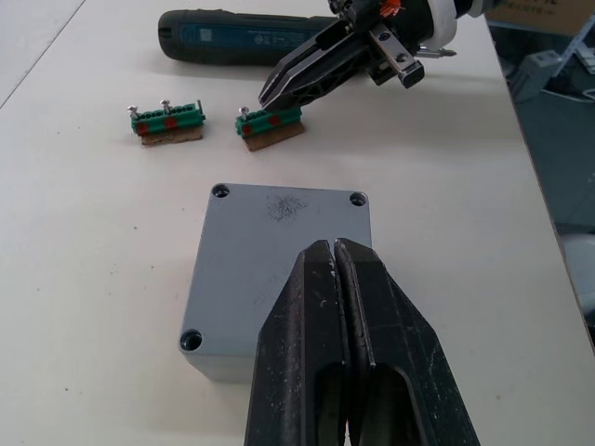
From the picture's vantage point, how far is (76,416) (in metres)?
0.162

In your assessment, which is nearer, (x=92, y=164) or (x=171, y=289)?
(x=171, y=289)

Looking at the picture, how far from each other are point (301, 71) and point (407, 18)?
0.230 ft

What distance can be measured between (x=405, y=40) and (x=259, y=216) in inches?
6.02

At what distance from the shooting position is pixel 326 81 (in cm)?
22.9

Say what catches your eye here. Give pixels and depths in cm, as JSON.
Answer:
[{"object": "screwdriver", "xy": [244, 38], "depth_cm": 27.2}, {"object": "lid", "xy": [278, 264], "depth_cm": 14.3}]

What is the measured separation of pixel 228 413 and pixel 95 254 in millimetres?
116

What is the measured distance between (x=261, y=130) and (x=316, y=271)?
19.6 cm

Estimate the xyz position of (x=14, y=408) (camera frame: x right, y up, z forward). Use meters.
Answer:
(-0.129, -0.085, 0.163)

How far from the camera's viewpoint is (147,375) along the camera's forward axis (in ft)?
0.565

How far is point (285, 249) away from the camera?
14.7 cm

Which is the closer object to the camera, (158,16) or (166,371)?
(166,371)

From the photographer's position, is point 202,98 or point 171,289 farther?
point 202,98

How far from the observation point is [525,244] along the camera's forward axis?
0.223m

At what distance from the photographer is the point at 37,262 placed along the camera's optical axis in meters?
0.202

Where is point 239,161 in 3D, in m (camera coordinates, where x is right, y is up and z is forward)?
(-0.040, 0.041, 0.247)

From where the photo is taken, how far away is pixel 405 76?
0.197m

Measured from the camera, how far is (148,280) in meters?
0.199
